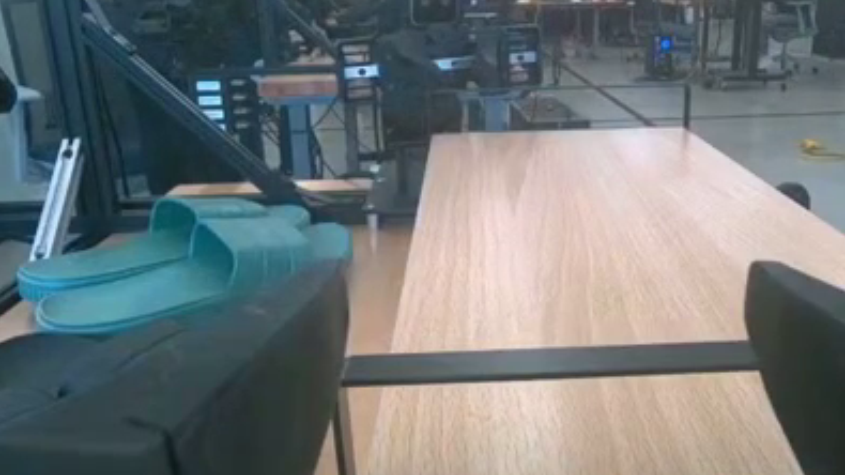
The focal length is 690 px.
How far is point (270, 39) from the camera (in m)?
2.166
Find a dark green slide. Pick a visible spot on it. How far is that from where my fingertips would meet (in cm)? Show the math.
Where the fingertips would meet: at (551, 305), depth ≈ 10.9 cm
Dark green slide: at (249, 251), depth ≈ 56.3 cm
Forward = object depth - fingertip depth = 56.3 - 10.9 = 45.4 cm
Right of the fingertips ≈ -20.3 cm
Down from the fingertips ≈ 3.3 cm
Distance = sqrt(forward^2 + right^2 + down^2) = sqrt(45.4^2 + (-20.3)^2 + 3.3^2) = 49.8 cm
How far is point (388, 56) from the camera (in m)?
0.608
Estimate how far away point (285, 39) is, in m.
2.272
